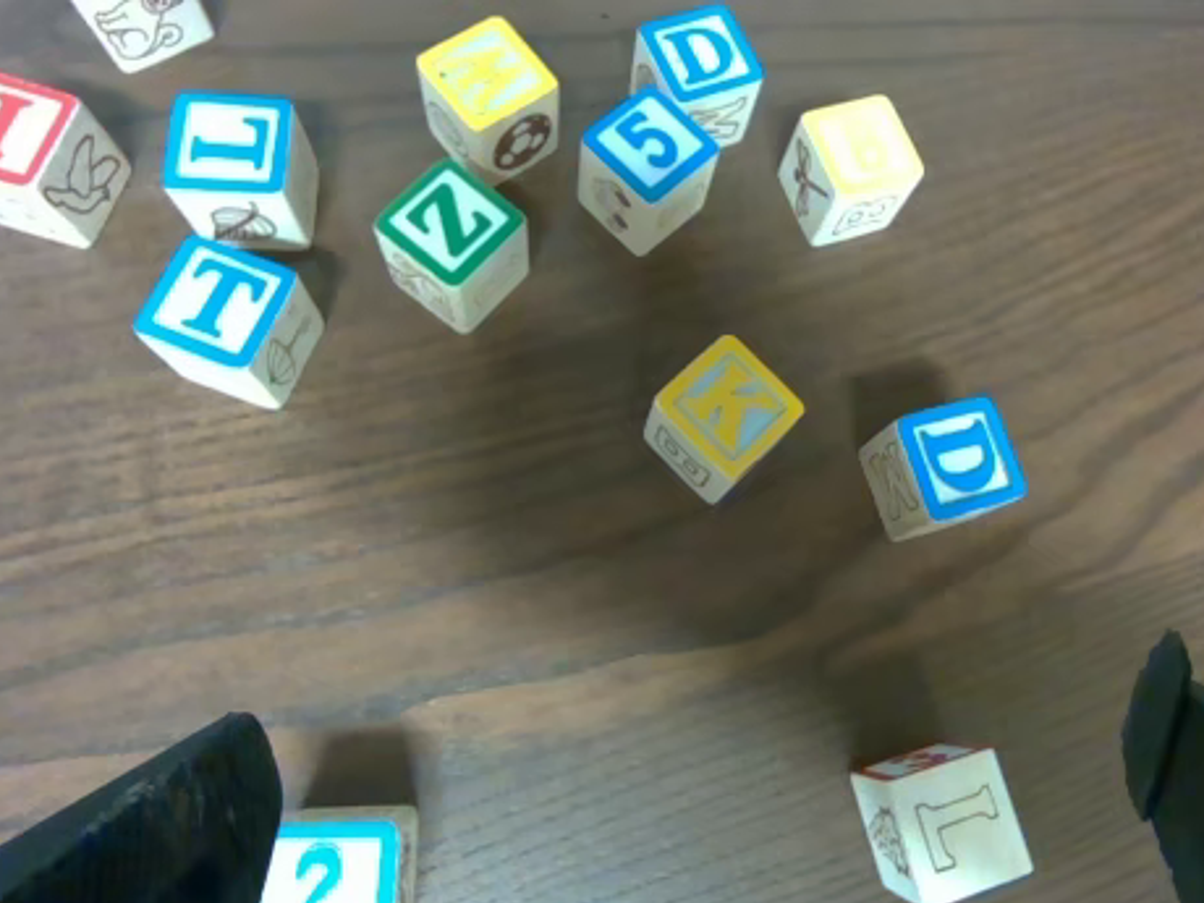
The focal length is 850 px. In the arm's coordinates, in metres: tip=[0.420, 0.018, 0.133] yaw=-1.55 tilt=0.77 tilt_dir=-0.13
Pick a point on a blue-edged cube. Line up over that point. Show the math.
Blue-edged cube: pixel (231, 325)
Spot straight below the gripper: (609, 767)
Offset right in the picture ~ -0.099 m
Offset up in the picture ~ 0.103 m
Picture right, in the arm's axes = (cos(yaw), sin(yaw)) = (cos(-1.55), sin(-1.55)) = (0.021, -1.000)
Picture up, in the arm's axes = (-sin(yaw), cos(yaw)) = (1.000, 0.021)
Move = offset right * picture right + offset up * picture up = -0.099 * (0.021, -1.000) + 0.103 * (1.000, 0.021) = (0.101, 0.101) m
New position = tip + move = (0.420, 0.018) + (0.101, 0.101) = (0.521, 0.119) m
Distance to move = sqrt(0.101**2 + 0.101**2) = 0.143 m
Lined up before the move (within 0.02 m)? 0.143 >= 0.02, so no
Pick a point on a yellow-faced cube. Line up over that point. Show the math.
Yellow-faced cube: pixel (854, 171)
Spot straight below the gripper: (609, 767)
Offset right in the picture ~ 0.066 m
Offset up in the picture ~ 0.169 m
Picture right, in the arm's axes = (cos(yaw), sin(yaw)) = (cos(-1.55), sin(-1.55)) = (0.021, -1.000)
Picture up, in the arm's axes = (-sin(yaw), cos(yaw)) = (1.000, 0.021)
Move = offset right * picture right + offset up * picture up = 0.066 * (0.021, -1.000) + 0.169 * (1.000, 0.021) = (0.170, -0.062) m
New position = tip + move = (0.420, 0.018) + (0.170, -0.062) = (0.590, -0.044) m
Distance to move = sqrt(0.170**2 + (-0.062)**2) = 0.181 m
Lined up before the move (within 0.02 m)? 0.181 >= 0.02, so no
